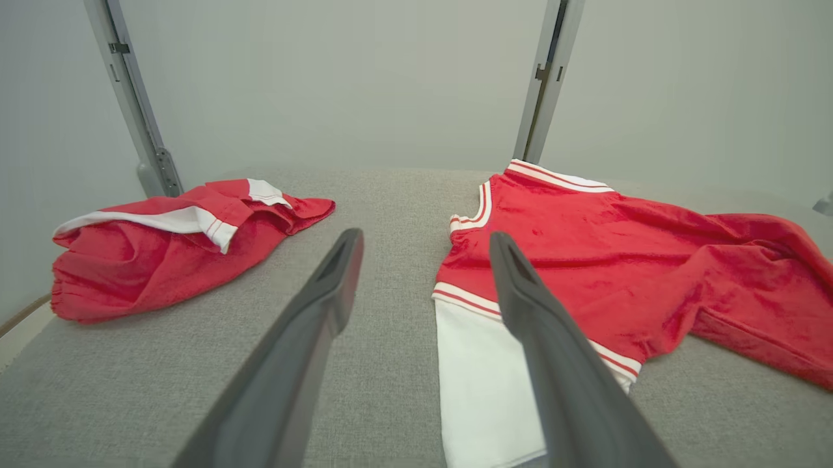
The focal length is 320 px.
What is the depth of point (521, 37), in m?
0.741
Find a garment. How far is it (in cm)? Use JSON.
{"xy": [160, 247], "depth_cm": 25.0}
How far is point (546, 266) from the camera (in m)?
0.312
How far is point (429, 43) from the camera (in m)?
0.743
